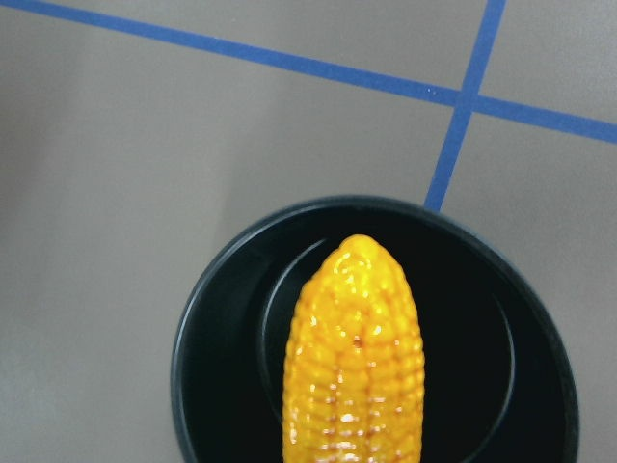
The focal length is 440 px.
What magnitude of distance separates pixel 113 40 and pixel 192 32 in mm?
66

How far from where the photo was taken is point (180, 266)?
30.9cm

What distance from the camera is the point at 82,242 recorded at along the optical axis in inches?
13.11

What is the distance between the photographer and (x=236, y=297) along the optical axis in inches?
9.85

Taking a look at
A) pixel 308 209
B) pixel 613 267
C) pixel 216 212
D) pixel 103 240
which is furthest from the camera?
pixel 103 240

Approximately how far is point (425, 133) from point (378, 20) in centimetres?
7.7

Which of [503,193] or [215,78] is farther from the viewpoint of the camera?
[215,78]

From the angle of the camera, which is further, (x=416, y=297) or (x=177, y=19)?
(x=177, y=19)

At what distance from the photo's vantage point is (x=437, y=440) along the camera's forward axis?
25.3cm

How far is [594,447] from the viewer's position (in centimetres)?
23.5

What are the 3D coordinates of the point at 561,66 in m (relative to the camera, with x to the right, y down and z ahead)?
(0.140, -0.090, 0.245)

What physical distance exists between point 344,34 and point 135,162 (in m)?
0.17

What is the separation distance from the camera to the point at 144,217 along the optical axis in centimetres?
31.8

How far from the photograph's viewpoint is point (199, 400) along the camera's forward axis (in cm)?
22.5

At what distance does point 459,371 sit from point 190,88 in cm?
25.2

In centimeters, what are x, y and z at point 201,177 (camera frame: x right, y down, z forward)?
(-7.3, -3.6, 30.6)

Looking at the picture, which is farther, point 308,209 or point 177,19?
point 177,19

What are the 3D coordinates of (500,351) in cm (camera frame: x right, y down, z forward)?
(10.6, 6.7, 24.5)

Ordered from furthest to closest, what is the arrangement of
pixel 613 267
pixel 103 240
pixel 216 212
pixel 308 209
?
1. pixel 103 240
2. pixel 216 212
3. pixel 613 267
4. pixel 308 209

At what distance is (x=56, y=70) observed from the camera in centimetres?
34.4

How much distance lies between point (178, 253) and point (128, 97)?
121mm

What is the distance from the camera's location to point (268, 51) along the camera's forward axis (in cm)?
29.4

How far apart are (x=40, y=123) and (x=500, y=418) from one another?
380 millimetres
